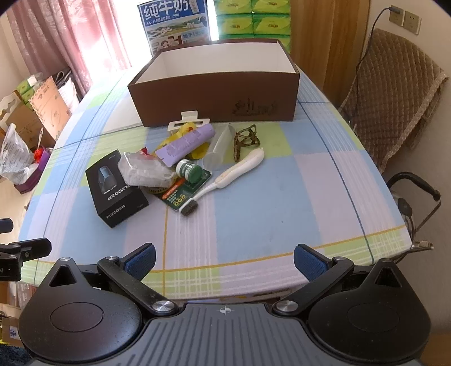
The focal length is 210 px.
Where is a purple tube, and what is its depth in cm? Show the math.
Location: (172, 153)
Edges: (161, 160), (214, 129)
Span in pixels = √((214 - 161)² + (160 - 129)²) = 61 px
True span ≈ 11.2 cm
Depth = focal length · true span / span in pixels = 210 · 11.2 / 61 = 38.6 cm
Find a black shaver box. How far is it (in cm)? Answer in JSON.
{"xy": [116, 200], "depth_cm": 29.7}
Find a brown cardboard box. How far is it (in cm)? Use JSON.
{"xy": [227, 80], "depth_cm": 35.6}
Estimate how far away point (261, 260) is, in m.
0.271
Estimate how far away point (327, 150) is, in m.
0.373
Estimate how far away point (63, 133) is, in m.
0.529
